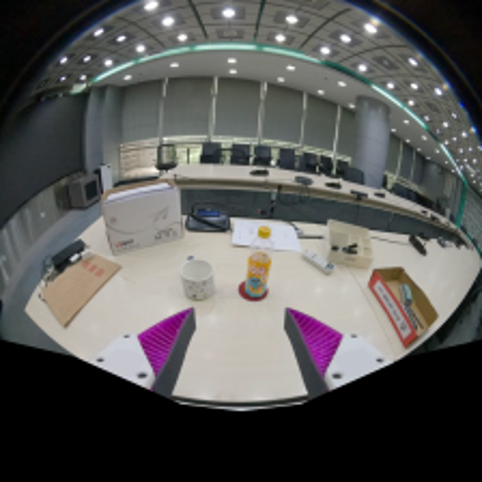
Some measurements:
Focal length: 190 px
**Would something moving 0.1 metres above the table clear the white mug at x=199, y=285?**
yes

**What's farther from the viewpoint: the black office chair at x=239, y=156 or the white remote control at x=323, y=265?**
The black office chair is more distant.

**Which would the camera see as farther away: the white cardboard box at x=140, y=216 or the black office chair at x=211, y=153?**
The black office chair is farther.

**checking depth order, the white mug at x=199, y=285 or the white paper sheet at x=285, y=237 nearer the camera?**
The white mug sits closer.

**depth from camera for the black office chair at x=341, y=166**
The black office chair at x=341, y=166 sits about 5.631 metres away.

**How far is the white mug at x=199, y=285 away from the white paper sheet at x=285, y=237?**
It's about 0.496 metres.

